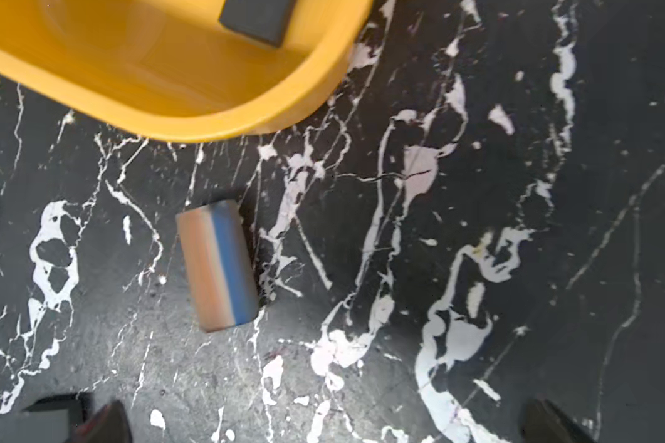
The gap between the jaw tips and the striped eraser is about 3.1 inches.
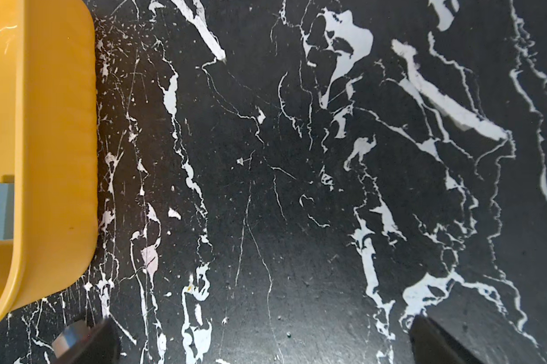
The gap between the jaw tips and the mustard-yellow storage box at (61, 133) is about 7.1 inches.
